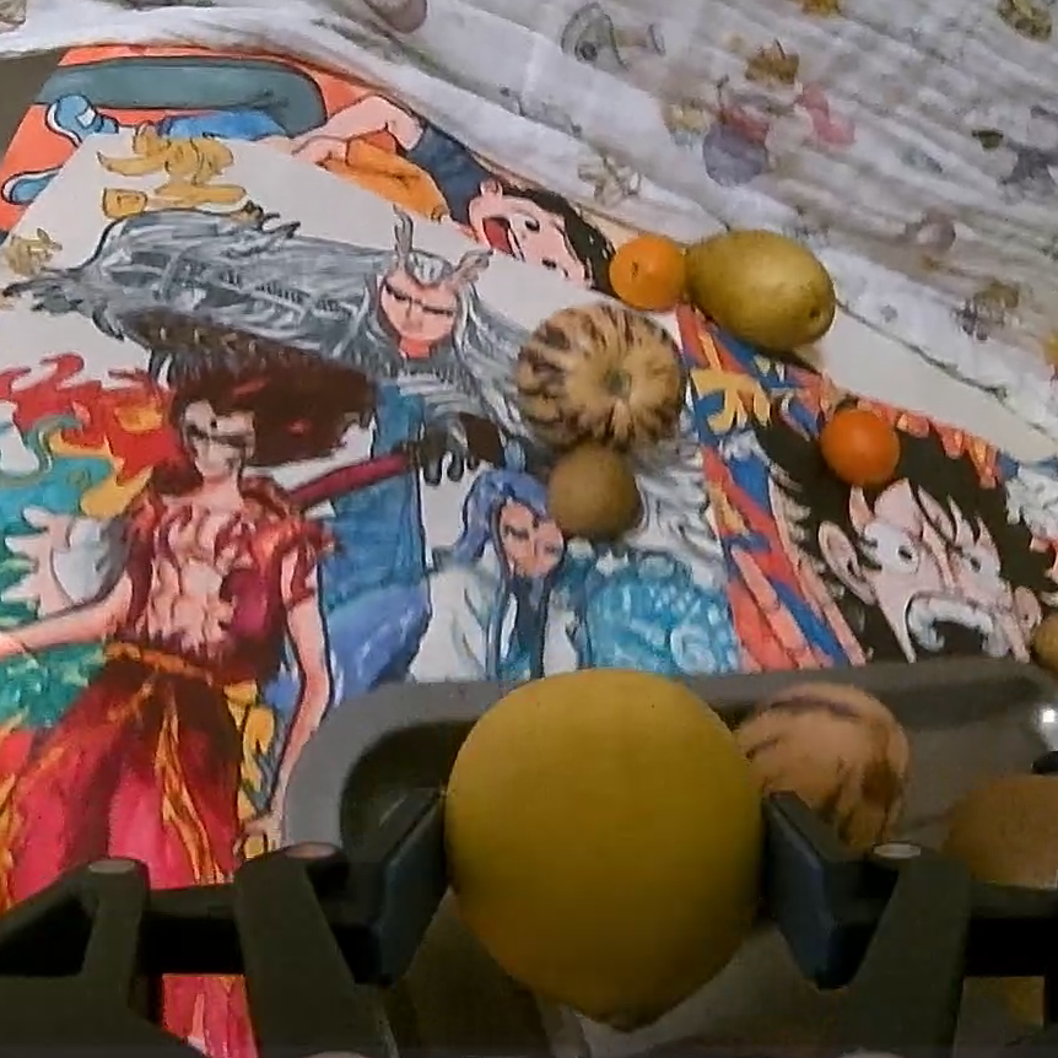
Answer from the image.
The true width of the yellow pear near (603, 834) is 4.8 cm.
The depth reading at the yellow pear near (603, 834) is 12.9 cm.
